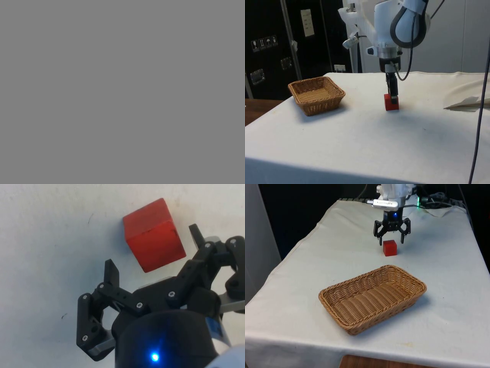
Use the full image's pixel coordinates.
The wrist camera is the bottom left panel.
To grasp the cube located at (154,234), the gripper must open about 4.7 centimeters.
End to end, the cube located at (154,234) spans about 6.8 centimeters.
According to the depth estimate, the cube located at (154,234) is 22.2 centimeters from the camera.
